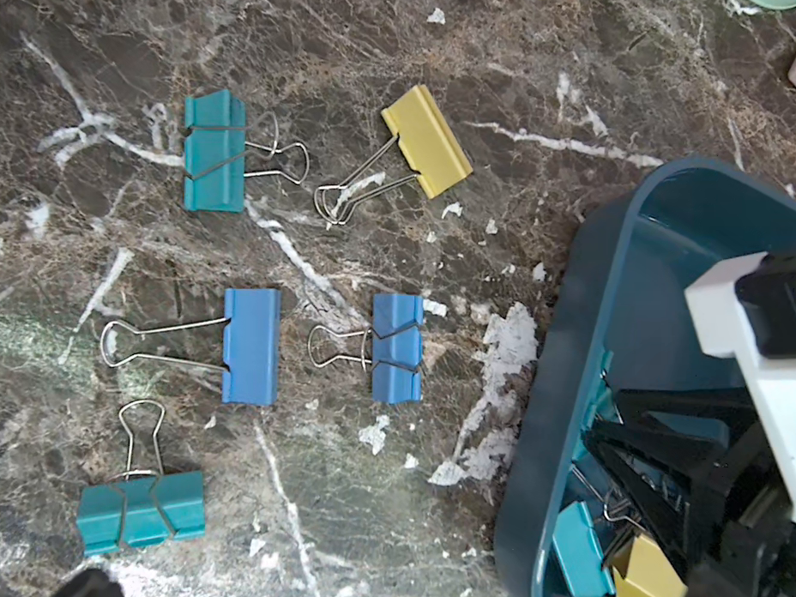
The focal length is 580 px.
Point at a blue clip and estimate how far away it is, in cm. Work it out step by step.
Position in the image: (245, 370)
Endpoints: (99, 340), (276, 348)
Size in the image = √((276 − 99)² + (348 − 340)²) = 177 px
Actual size ≈ 8.1 cm
Distance from the camera = focal length × actual size / size in the image = 580 × 8.1 / 177 = 26.5 cm
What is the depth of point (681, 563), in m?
0.267
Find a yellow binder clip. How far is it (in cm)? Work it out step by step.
Position in the image: (434, 155)
Endpoints: (317, 211), (449, 126)
Size in the image = √((449 − 317)² + (211 − 126)²) = 157 px
Actual size ≈ 7.9 cm
Distance from the camera = focal length × actual size / size in the image = 580 × 7.9 / 157 = 29.2 cm
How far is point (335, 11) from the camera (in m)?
0.305
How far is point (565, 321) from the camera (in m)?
0.297
